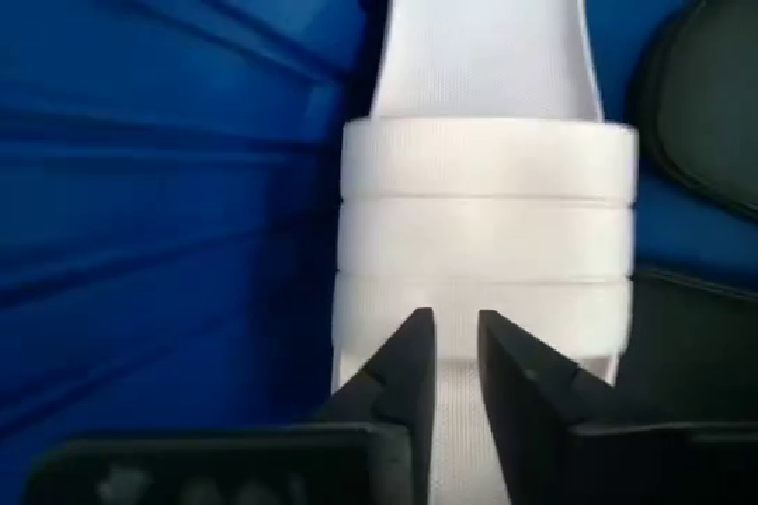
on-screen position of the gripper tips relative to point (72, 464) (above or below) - Above
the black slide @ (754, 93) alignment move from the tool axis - Right: 13 cm, up: 5 cm
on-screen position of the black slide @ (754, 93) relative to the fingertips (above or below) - Above
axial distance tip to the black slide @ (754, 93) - 10 cm
